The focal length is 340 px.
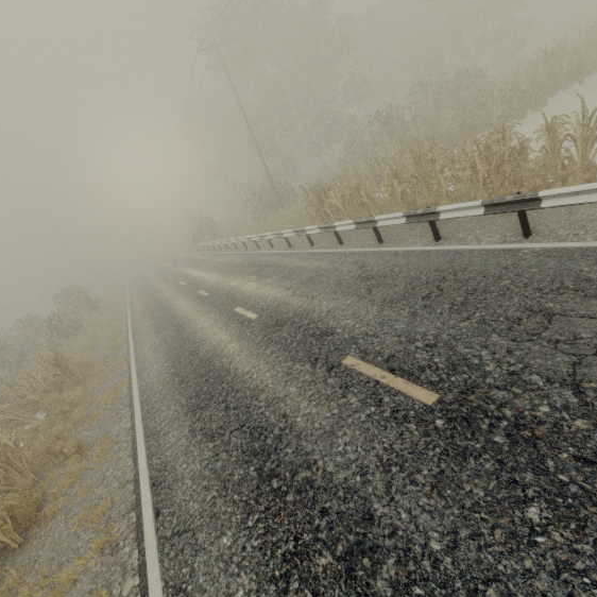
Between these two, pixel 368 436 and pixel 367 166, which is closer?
pixel 368 436

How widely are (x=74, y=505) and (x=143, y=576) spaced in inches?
126

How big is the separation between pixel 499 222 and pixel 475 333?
4.19 m

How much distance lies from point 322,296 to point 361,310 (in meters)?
1.67

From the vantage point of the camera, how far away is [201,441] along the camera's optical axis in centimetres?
556

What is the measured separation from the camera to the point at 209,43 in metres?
31.1

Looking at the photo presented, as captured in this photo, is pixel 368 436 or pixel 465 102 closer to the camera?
pixel 368 436

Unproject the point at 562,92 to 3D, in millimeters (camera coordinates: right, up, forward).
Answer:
(12176, 9493, 16144)

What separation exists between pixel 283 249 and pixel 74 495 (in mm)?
11668

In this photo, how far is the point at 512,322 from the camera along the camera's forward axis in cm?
442

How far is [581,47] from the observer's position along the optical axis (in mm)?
18007

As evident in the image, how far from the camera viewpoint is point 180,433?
610cm

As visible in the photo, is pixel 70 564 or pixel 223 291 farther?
pixel 223 291

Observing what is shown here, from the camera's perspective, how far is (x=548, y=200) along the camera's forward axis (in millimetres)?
5601

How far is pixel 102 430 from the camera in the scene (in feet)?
27.6

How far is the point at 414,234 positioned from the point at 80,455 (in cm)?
1003

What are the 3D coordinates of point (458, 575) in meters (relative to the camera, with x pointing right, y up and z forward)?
(1.17, -2.03, 2.50)

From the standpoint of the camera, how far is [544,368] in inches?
143

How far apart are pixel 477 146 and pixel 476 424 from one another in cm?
694

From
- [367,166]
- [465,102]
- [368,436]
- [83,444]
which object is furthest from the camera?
[465,102]

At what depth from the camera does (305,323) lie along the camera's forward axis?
729 cm

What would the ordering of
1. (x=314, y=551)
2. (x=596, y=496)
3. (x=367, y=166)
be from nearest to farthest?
(x=596, y=496) < (x=314, y=551) < (x=367, y=166)

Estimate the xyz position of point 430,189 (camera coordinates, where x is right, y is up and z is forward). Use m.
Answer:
(3.92, 3.23, 10.26)
